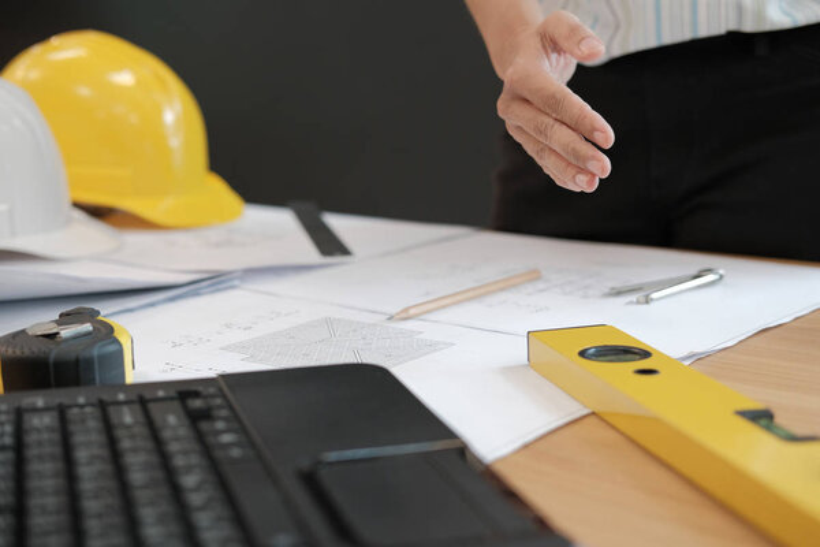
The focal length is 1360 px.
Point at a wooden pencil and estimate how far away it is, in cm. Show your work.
Location: (468, 294)
Opposite edges: (390, 317), (540, 272)
Span in the image = √((540 − 390)² + (317 − 272)²) = 157 px
True span ≈ 14.5 cm
Depth = focal length × true span / span in the image = 1360 × 14.5 / 157 = 125.6 cm
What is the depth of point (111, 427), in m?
0.87
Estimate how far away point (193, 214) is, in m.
1.79
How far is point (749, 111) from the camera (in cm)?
144.6
